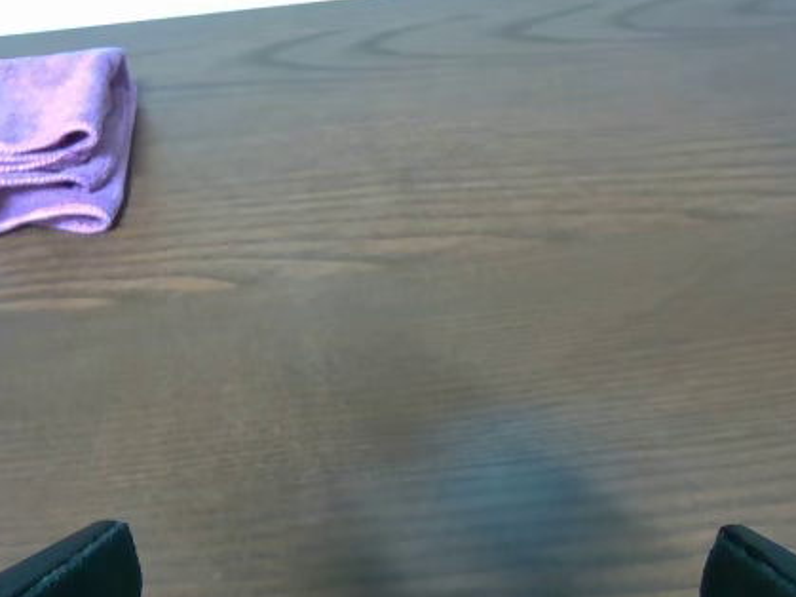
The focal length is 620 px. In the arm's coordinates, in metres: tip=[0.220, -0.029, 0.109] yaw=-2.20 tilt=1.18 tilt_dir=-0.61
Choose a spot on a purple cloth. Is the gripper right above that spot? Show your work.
Purple cloth: at (16, 134)
Where the gripper would land: below the image
Offset right in the image ≈ -0.219 m
Offset up in the image ≈ 0.261 m
Image right, in the arm's axes = (cos(yaw), sin(yaw)) = (cos(-2.20), sin(-2.20)) = (-0.589, -0.808)
Image up, in the arm's axes = (-sin(yaw), cos(yaw)) = (0.808, -0.589)
Move = offset right × image right + offset up × image up = -0.219 × (-0.589, -0.808) + 0.261 × (0.808, -0.589) = (0.340, 0.023) m
Target = tip + move = (0.220, -0.029) + (0.340, 0.023) = (0.560, -0.006) m
Length of the move = √(0.340² + 0.023²) = 0.341 m
Lined up (within 0.02 m)? 0.341 ≥ 0.02, so no
